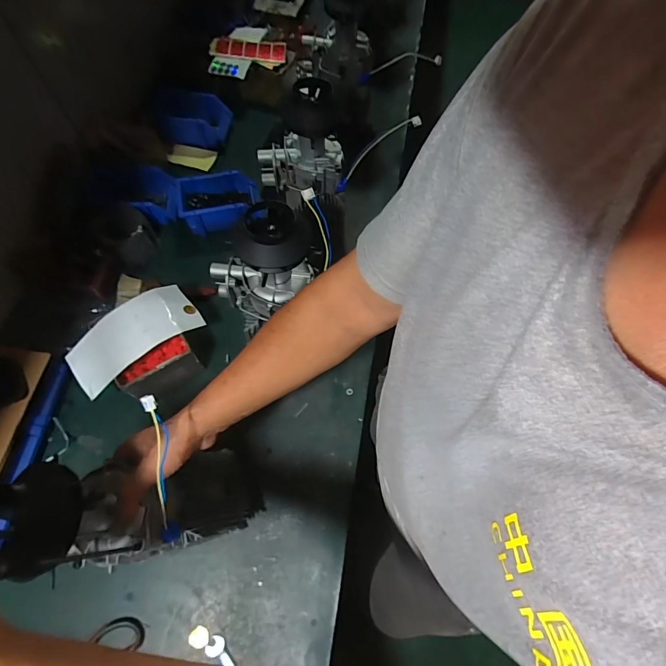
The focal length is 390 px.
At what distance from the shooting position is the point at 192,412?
17.23 inches

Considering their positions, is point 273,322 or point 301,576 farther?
point 301,576

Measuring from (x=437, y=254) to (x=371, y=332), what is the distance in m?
0.15

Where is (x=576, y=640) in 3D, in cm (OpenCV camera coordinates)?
(10.5, 13.3, 16.7)

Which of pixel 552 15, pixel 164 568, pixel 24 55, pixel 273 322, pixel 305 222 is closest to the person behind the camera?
pixel 552 15

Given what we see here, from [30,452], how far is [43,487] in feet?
1.19

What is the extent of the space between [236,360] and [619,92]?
1.212 ft

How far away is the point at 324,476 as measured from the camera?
0.68 metres

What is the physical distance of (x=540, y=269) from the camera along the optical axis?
0.18 m

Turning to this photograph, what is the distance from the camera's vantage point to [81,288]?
81.1 centimetres

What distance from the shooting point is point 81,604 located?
1.894ft

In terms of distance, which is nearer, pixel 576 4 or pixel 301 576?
pixel 576 4

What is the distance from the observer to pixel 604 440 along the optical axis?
0.482ft

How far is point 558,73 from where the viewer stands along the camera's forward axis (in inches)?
6.79

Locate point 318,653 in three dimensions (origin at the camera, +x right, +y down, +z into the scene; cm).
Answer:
(-2.1, 47.5, 57.3)

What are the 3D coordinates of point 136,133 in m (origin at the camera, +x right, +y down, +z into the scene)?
(-0.508, -0.515, 0.999)

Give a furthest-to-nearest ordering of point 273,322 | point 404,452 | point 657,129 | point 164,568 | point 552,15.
point 164,568
point 273,322
point 404,452
point 552,15
point 657,129

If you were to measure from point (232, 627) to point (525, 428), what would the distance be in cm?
62.7

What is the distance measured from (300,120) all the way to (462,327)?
21.87 inches

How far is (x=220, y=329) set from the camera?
81.9 cm

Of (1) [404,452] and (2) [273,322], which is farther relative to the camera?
(2) [273,322]

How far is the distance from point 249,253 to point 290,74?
0.87 m

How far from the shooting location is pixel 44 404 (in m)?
0.69
